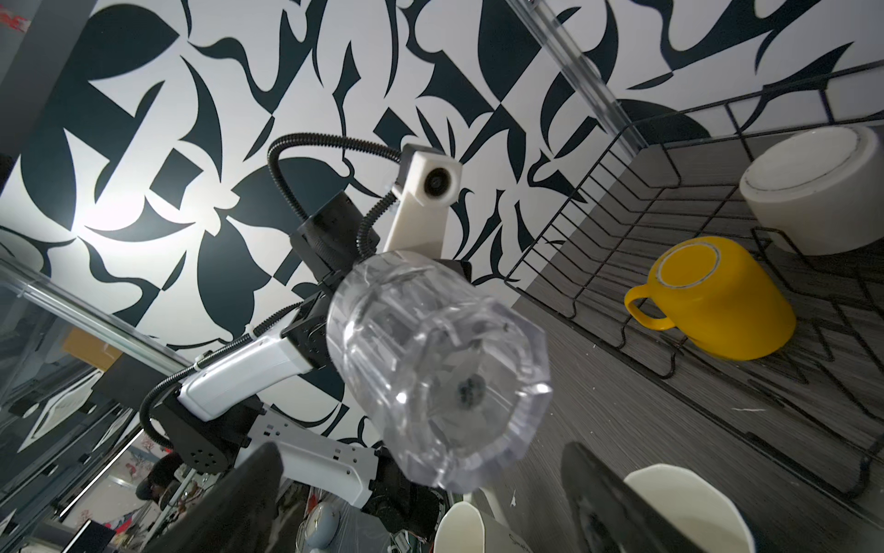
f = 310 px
Reading the photo left to right like a line of English text, do you come to the yellow mug after or before the photo's centre?
Answer: after
If you were aiming the camera, would you swing it right or left to put the cup dead centre?
Answer: right
Hooking the cup and towing it rightward across the picture would take it which way, away from the centre or toward the centre?
Answer: away from the centre
To set a cup down right next to the yellow mug, which side of the image should it go on, left or right?
Answer: right
